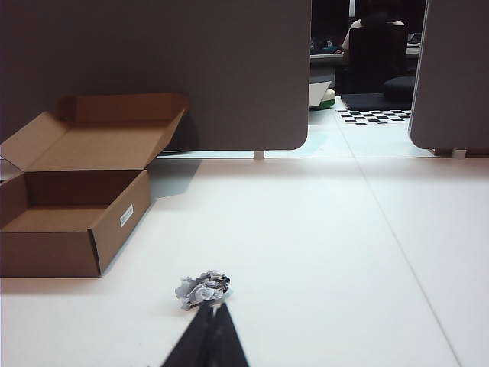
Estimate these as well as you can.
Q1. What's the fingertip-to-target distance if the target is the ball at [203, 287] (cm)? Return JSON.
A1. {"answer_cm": 26.2}

